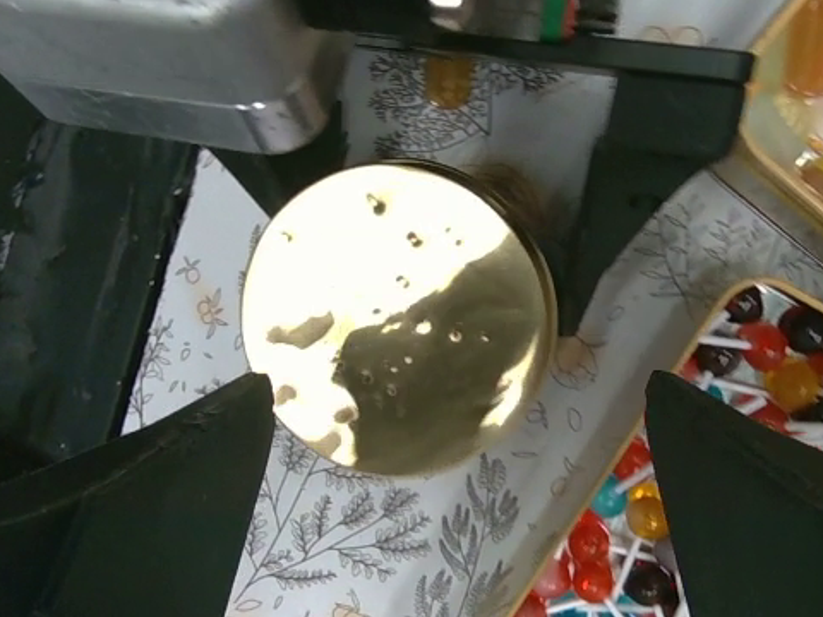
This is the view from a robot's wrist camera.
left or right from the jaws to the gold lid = Left.
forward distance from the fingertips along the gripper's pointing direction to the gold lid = 2.4 centimetres.
